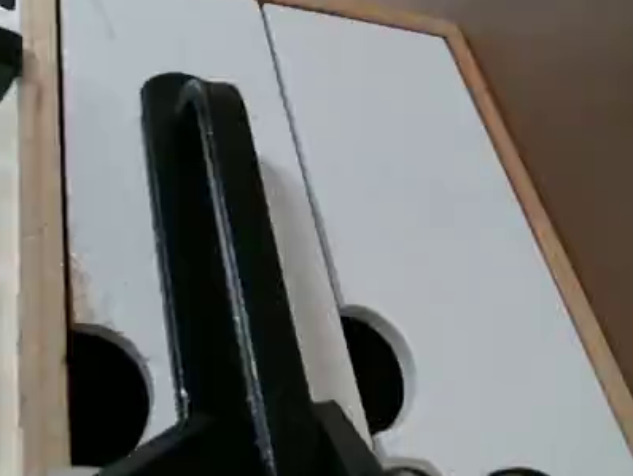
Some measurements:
[request] How much distance separates the camera from the black handle @ (209, 252)? Tell me briefly.
[reply] Approximately 17.4 centimetres.
[request] Depth reading at the point at (279, 190)? Tell me briefly.
[reply] The depth is 21.4 centimetres.
[request] closer to camera: the point at (396, 27) or the point at (205, 308)? Tell me briefly.
[reply] The point at (205, 308) is in front.
[request] Check the photo: how much farther is the point at (75, 258) than the point at (58, 435)? Tell me briefly.
[reply] Roughly 2.6 centimetres.
